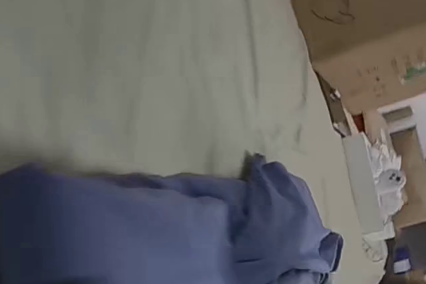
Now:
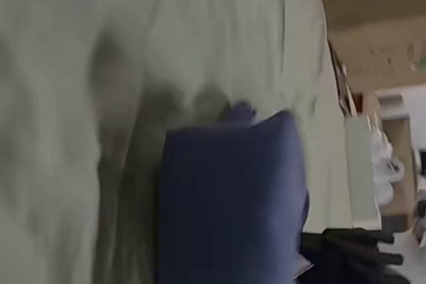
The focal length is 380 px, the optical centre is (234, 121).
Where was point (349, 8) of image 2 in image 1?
[330, 36]
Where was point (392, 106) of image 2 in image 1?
[399, 119]
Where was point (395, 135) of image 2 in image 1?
[404, 147]
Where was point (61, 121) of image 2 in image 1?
[82, 167]
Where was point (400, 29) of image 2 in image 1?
[380, 47]
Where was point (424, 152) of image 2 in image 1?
out of view
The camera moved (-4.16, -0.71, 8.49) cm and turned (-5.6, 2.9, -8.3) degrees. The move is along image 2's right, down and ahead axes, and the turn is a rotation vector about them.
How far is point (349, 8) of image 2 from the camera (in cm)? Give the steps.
Match in image 1: (330, 36)
Lens distortion: too large to triangulate
Estimated depth ≈ 88.7 cm
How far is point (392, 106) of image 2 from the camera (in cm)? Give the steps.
Match in image 1: (399, 119)
Lens distortion: too large to triangulate
Estimated depth ≈ 304.6 cm
